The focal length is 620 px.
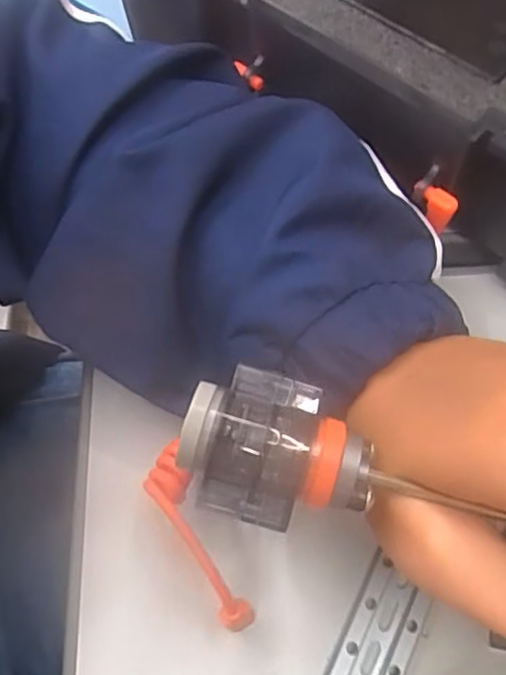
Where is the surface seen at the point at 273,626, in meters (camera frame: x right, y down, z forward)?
(0.008, 0.105, 0.227)

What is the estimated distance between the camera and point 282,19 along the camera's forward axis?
0.241 metres

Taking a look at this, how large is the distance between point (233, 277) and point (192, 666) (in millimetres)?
139

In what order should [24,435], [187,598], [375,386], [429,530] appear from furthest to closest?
[24,435] > [187,598] > [375,386] > [429,530]

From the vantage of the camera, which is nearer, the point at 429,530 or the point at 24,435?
the point at 429,530

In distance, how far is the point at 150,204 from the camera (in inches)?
8.22

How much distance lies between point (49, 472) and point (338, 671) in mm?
243

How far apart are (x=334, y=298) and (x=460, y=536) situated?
80 mm

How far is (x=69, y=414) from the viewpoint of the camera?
1.385ft

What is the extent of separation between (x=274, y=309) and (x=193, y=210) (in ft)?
0.151

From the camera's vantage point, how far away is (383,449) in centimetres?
16.5

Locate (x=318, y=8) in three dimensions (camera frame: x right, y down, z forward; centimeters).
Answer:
(2.7, -13.5, 24.9)

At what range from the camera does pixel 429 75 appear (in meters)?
0.229

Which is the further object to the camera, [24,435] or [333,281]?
[24,435]

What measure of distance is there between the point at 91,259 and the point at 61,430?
0.224m

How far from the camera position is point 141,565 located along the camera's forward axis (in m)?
0.237

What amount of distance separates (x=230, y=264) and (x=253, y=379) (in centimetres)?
5.4

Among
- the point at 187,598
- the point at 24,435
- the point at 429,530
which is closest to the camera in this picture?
the point at 429,530

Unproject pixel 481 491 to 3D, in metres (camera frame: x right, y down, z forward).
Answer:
(0.054, 0.036, 0.143)

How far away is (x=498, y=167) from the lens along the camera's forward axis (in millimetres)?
223

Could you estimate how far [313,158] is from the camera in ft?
0.709

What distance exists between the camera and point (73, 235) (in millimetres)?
222

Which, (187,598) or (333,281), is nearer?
(333,281)
